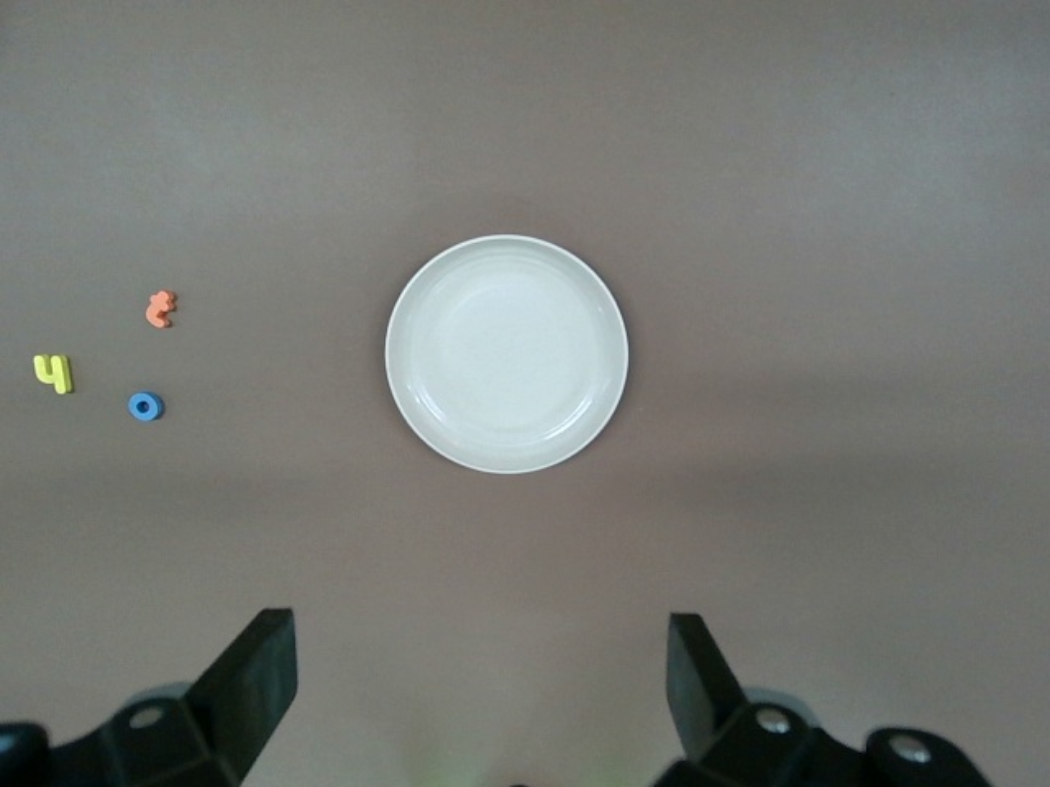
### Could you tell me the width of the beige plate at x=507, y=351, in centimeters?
approx. 20.1 centimeters

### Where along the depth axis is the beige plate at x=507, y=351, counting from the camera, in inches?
approx. 21.3 inches

